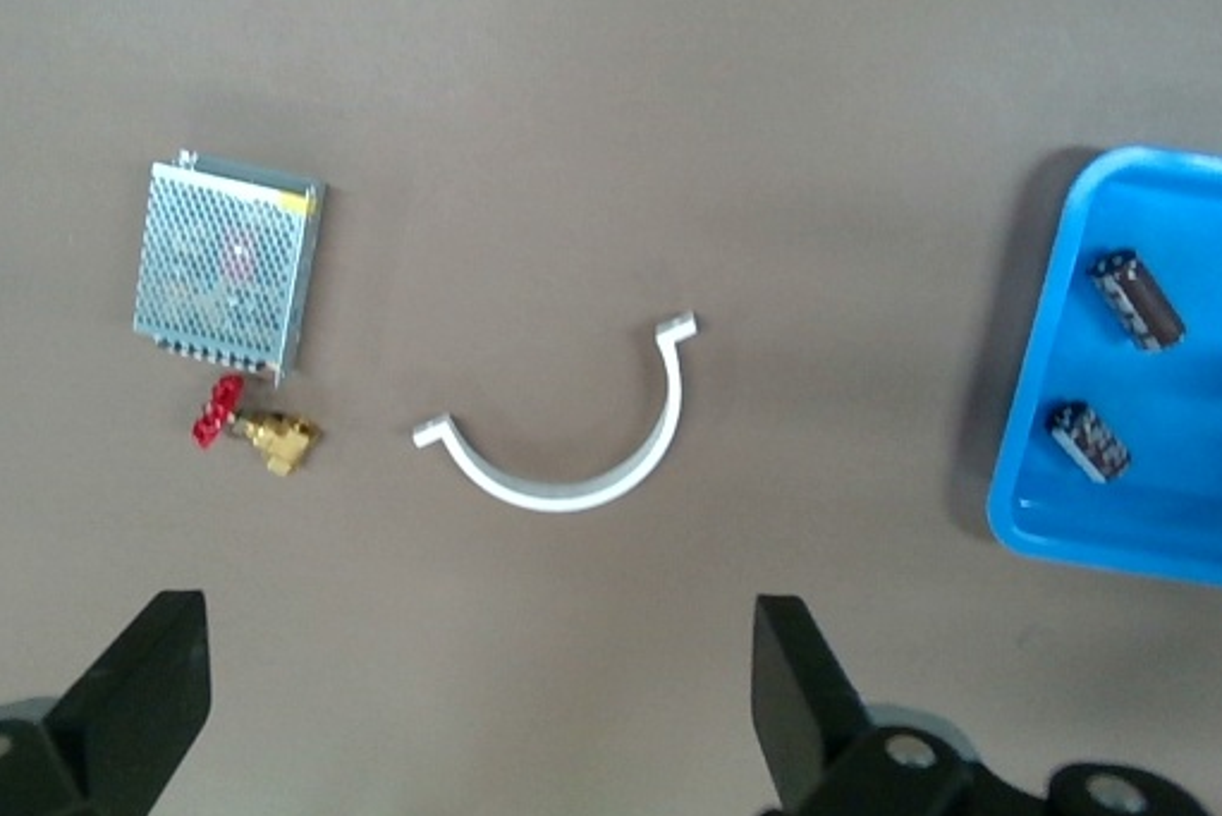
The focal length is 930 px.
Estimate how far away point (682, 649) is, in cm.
65.4
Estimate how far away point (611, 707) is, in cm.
66.7
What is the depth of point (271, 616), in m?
0.669
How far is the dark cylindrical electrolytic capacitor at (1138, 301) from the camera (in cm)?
55.0
